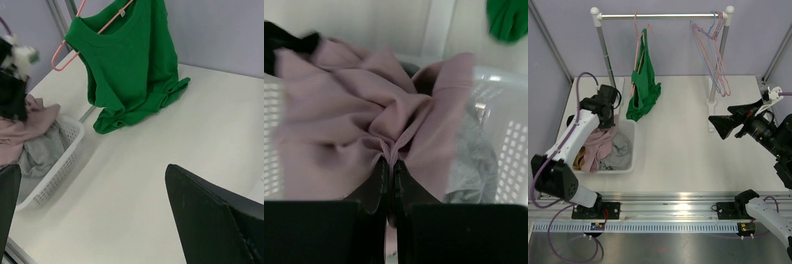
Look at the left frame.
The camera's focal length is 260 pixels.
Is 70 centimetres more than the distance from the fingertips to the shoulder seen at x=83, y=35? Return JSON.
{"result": true}
